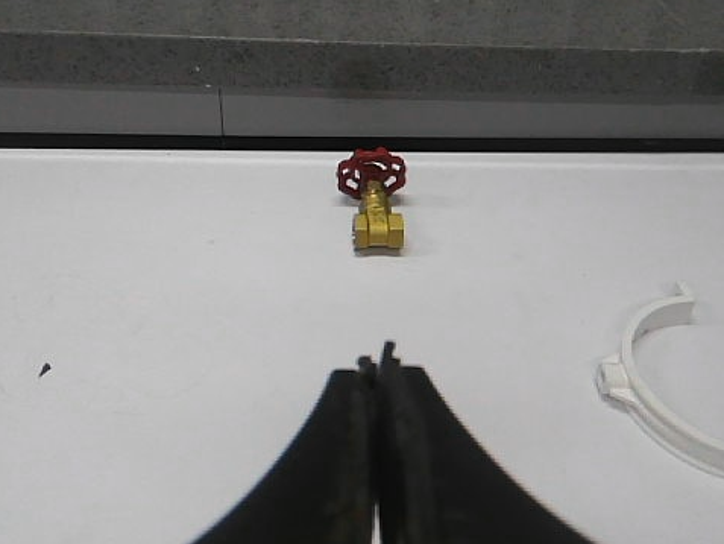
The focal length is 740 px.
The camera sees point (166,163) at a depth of 23 inches.
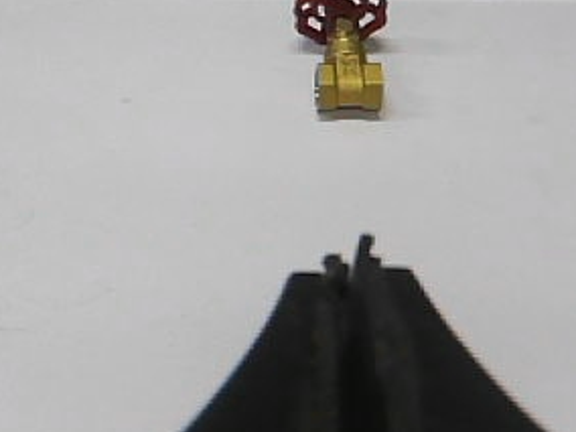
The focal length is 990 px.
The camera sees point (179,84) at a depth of 21 inches.
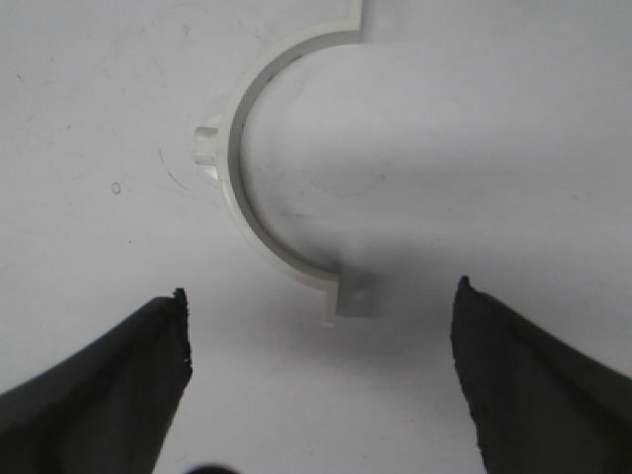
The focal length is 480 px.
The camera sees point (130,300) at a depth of 10 inches.
